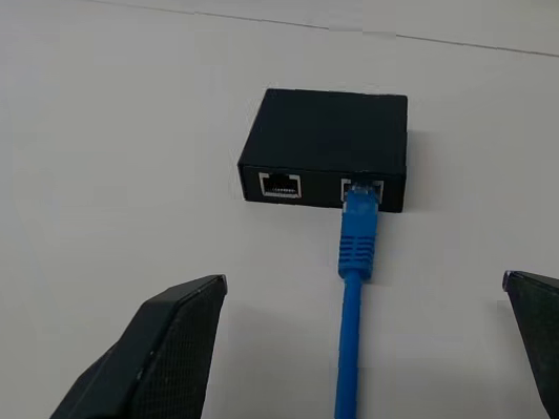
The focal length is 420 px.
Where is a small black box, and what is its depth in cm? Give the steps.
Pixel: (315, 142)
Opposite edges: (246, 142), (405, 154)
Size in pixels = sqrt((405 - 246)^2 + (154 - 142)^2) = 159 px
Physical size: about 5.5 cm
Distance = focal length * physical size / size in pixels = 420 * 5.5 / 159 = 14.5 cm
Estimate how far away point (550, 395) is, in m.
0.080
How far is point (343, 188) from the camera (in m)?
0.139
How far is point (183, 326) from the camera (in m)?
0.074
